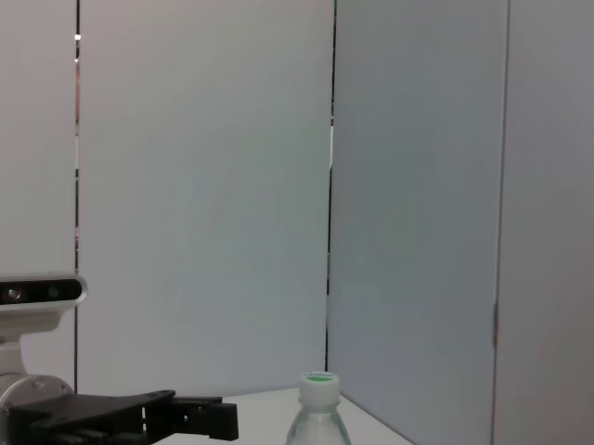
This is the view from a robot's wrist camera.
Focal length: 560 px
Input: How wide is the white cap, so I know how far to open the claw, in cm? Number only.
Output: 3.1
